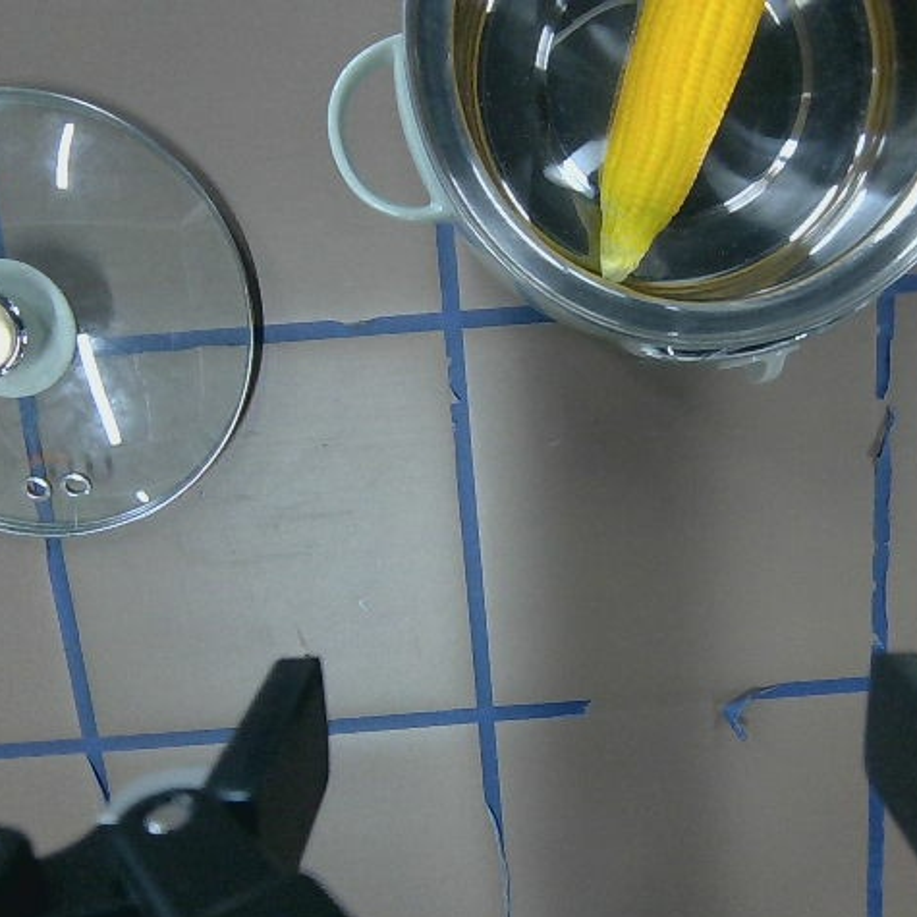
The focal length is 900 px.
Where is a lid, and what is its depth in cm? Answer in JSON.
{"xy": [60, 311], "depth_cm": 45.0}
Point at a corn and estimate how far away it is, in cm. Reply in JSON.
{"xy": [668, 116], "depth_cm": 39.1}
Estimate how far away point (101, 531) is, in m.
0.511
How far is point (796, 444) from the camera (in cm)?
51.0
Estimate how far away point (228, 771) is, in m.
0.110
